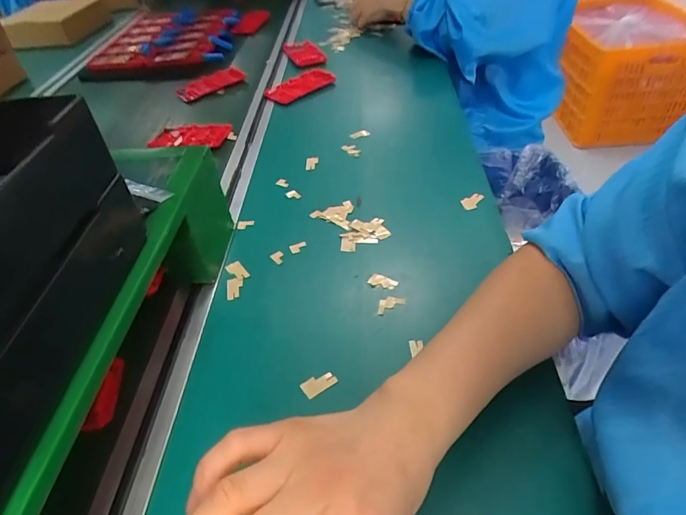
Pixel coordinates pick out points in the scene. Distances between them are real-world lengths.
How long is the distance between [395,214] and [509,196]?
0.240m

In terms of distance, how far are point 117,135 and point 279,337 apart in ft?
1.955

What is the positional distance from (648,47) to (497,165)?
1.174m

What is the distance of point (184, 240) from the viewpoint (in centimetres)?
40.7

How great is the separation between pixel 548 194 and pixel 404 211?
29.3 cm

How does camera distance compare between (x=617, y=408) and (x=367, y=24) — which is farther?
(x=367, y=24)

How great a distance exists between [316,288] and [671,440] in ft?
2.622

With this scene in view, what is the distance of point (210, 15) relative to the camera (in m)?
1.085

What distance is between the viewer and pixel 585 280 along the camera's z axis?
12.28 inches

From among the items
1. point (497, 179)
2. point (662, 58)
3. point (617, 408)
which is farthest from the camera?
point (662, 58)

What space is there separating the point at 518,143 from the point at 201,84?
694mm

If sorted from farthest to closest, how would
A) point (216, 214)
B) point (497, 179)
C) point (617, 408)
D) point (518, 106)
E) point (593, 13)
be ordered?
point (593, 13) → point (518, 106) → point (497, 179) → point (216, 214) → point (617, 408)

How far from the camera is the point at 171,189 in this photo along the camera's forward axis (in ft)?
1.279

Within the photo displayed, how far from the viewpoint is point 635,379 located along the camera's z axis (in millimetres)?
279

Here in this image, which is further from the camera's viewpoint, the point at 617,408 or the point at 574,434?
the point at 574,434

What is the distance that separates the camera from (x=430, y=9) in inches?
31.18

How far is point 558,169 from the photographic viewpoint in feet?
2.597

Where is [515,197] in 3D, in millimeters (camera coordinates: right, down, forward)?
(331, -116, 850)

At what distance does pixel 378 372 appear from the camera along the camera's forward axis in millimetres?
1056

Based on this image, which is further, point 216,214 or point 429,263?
point 429,263

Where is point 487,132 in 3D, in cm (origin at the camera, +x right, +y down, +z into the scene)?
(31.4, -27.0, 96.1)

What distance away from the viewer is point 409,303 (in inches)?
40.52

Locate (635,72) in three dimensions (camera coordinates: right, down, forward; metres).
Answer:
(0.998, -0.632, 1.511)
